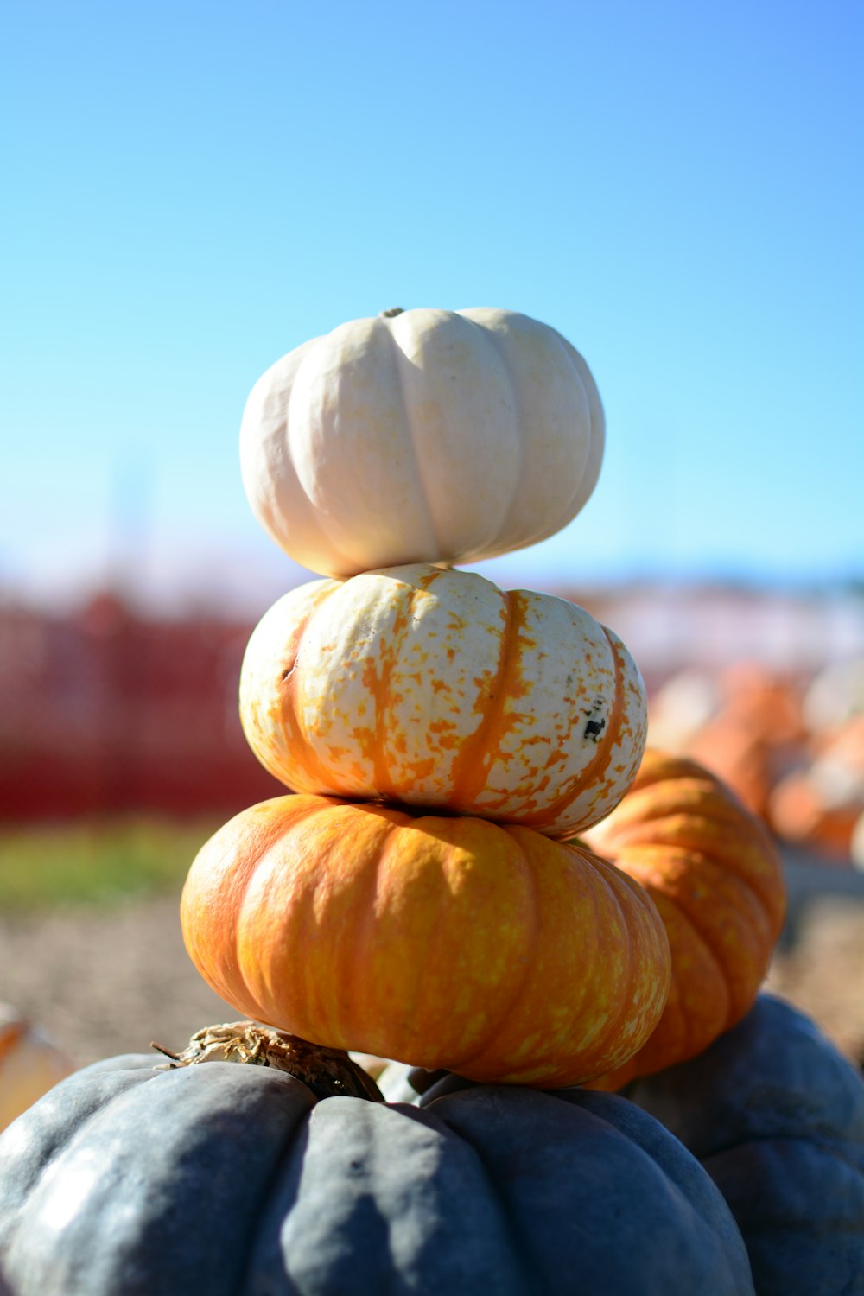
depth of the white pumpkin seen at (446,697)
Measure in centimetres. No need to be exact. Use a full sentence.
=> From the look of it, the white pumpkin seen at (446,697) is 35 cm from the camera.
Would you say the spot at (455,422) sits under 20 cm away from the camera?
=> no
For this image, determine the depth of the dried pumpkin stem. Measure in centimetres. No need to be exact. Use a full sentence.
=> The z-distance from the camera to the dried pumpkin stem is 36 cm.
i need the depth for the spot at (519,1091)
Measure in centimetres. No need to be exact. Use a full sentence.
=> The photo places the spot at (519,1091) at a depth of 34 cm.
Could you work out the distance between the white pumpkin seen at (446,697) and the dried pumpkin stem seen at (280,1057) (centimetres)? No need to be exact. Use a full sentence.
=> Measured point to point, the white pumpkin seen at (446,697) and the dried pumpkin stem seen at (280,1057) are 8 cm apart.
From where this photo was taken, how far away is the spot at (528,493) (centimetres)? No need to be exact. Use a full sentence.
=> The depth at the spot at (528,493) is 39 cm.
What distance separates the spot at (343,843) from the camera (centimetres)? No need to be exact. Use a full sentence.
=> Along the camera's viewing axis, the spot at (343,843) is 34 cm out.
